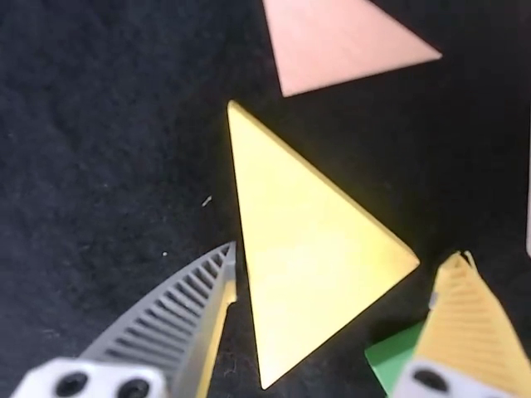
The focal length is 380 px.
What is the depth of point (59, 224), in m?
0.101
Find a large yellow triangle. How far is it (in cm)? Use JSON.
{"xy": [307, 249], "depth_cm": 10.4}
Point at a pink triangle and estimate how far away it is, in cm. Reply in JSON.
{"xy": [340, 37], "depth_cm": 8.2}
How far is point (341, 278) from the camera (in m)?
0.107
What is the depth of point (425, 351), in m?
0.082
